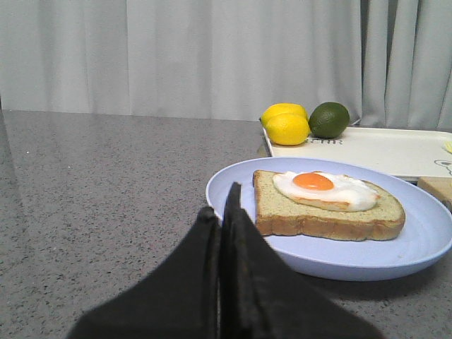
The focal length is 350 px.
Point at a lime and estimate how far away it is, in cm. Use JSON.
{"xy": [330, 119], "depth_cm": 62.3}
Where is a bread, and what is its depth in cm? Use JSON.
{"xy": [280, 217], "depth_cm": 30.6}
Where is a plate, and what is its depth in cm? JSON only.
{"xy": [424, 239], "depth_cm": 30.6}
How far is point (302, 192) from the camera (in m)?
0.335
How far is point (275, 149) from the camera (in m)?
0.576
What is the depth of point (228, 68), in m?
0.754
